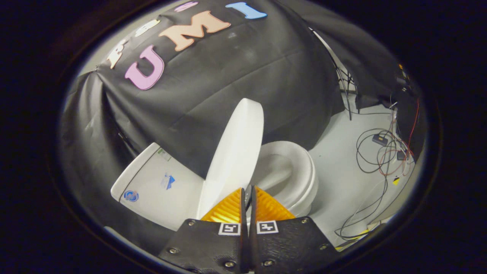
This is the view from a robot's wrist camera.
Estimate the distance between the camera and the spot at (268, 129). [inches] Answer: about 23.6 in
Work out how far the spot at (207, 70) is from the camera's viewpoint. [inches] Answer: about 18.9 in
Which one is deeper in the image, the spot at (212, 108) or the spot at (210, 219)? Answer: the spot at (212, 108)
